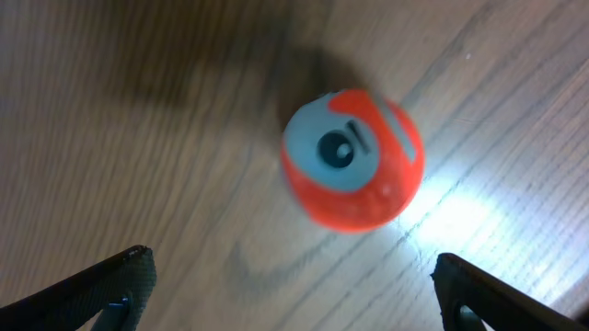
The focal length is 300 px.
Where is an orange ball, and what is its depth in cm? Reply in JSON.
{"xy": [352, 156], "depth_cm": 9.9}
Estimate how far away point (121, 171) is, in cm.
16.8
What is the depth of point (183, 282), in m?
0.189
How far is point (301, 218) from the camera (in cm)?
17.0
